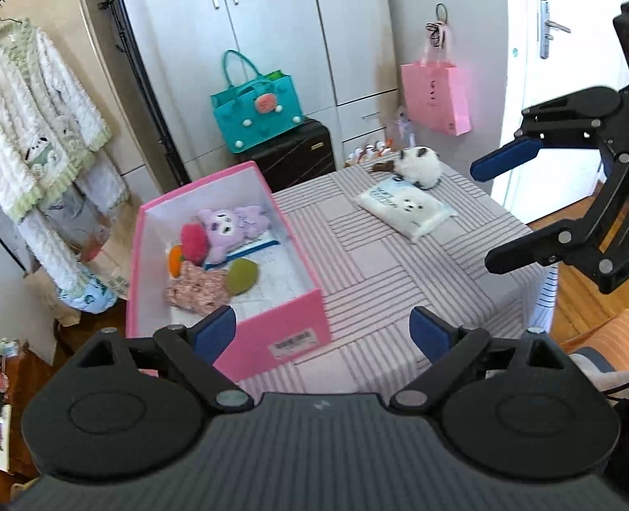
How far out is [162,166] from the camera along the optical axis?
4.193 ft

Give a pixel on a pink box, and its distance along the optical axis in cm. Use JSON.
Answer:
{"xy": [285, 322], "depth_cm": 28.0}

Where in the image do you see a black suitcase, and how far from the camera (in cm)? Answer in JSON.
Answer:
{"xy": [294, 155], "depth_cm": 105.7}

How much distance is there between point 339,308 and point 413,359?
11.5cm

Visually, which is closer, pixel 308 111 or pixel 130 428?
pixel 130 428

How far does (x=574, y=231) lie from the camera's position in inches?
4.04

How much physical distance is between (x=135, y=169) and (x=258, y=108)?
0.65 m

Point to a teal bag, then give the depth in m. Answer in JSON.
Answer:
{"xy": [257, 106], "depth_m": 0.913}

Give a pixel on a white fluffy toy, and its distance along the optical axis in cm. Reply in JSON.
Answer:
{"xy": [420, 171], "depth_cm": 47.8}

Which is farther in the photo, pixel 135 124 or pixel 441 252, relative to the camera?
pixel 135 124

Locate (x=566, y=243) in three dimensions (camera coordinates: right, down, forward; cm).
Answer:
(11.8, -0.4, 10.7)

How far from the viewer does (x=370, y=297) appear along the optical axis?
38.4 cm

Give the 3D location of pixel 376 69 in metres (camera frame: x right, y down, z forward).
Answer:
(0.280, -0.840, 1.178)

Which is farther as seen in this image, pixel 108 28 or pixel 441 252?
pixel 108 28

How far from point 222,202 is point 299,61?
88.2 cm

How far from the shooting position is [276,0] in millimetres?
831

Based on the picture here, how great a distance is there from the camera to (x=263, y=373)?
1.099ft

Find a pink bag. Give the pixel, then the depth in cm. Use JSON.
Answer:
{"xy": [437, 97], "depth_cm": 97.0}

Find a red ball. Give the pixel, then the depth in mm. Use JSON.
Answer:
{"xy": [193, 243], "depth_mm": 432}

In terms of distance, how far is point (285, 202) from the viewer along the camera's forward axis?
554mm

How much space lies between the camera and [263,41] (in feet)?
3.05

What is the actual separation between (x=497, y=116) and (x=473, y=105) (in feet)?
0.38

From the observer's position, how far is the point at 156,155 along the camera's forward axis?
1224 millimetres
